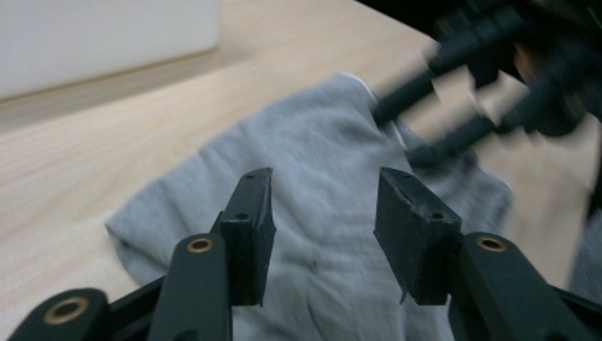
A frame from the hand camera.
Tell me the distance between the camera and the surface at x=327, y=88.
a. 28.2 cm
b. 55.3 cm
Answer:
a. 28.2 cm
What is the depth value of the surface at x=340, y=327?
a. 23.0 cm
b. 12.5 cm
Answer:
b. 12.5 cm
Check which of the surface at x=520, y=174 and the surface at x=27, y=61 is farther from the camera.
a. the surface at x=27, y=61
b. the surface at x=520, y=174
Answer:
b. the surface at x=520, y=174
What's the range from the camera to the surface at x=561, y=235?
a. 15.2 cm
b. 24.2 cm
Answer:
b. 24.2 cm
